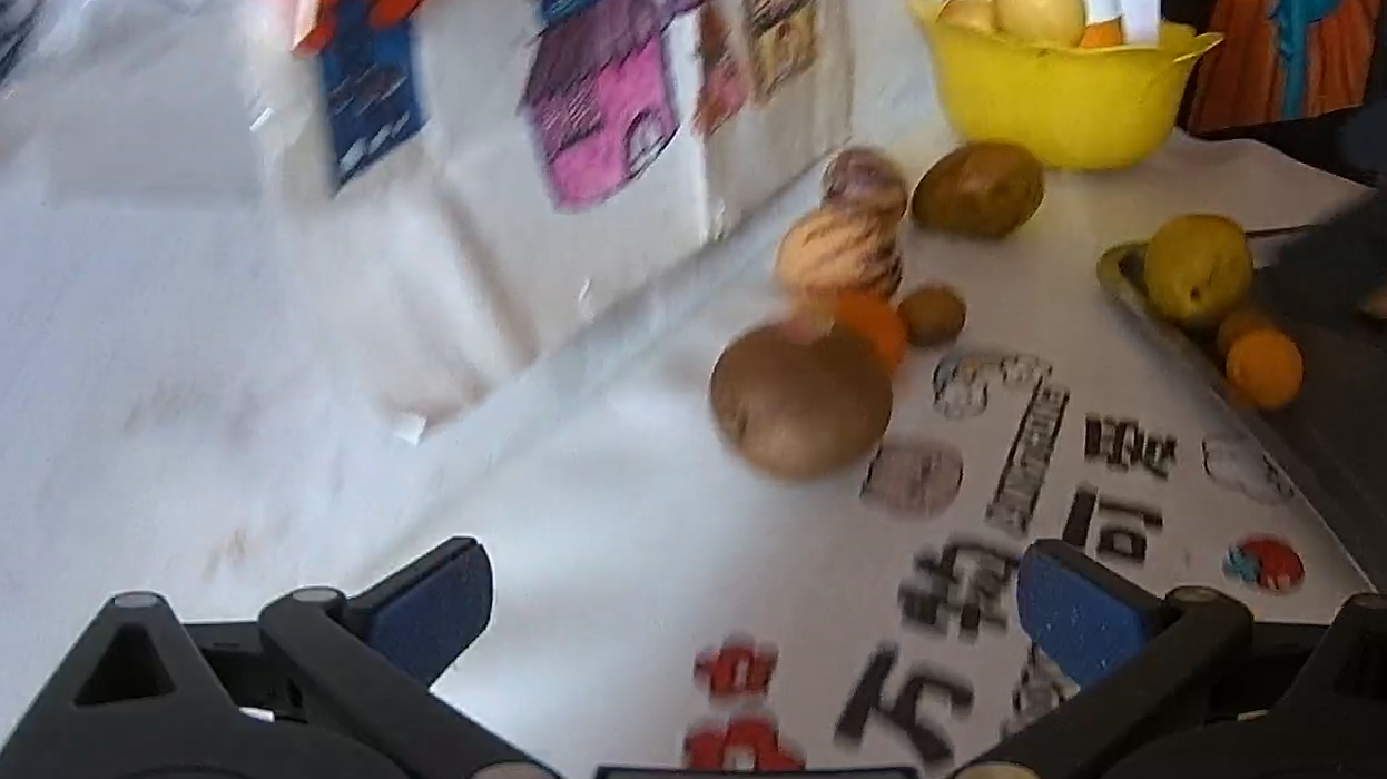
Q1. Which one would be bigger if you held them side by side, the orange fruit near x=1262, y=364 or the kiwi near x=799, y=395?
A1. kiwi

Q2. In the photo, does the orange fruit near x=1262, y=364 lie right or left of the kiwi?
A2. right

